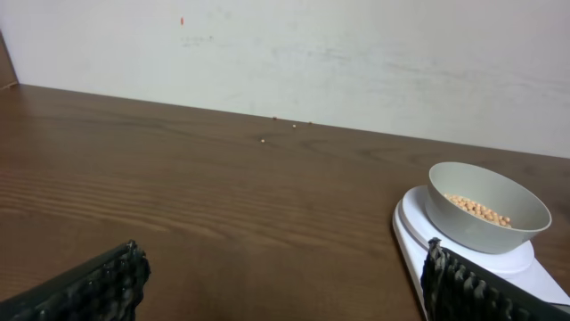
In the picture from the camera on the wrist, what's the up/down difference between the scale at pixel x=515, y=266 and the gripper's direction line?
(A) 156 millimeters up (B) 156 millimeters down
B
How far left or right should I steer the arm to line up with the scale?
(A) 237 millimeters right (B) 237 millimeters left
A
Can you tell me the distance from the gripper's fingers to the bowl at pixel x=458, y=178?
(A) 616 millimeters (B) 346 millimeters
B
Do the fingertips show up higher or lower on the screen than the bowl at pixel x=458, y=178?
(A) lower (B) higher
A
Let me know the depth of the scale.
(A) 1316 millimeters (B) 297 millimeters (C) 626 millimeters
B
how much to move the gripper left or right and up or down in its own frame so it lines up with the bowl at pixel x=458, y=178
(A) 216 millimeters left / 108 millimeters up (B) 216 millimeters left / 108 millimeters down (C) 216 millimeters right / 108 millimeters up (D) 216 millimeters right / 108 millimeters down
D
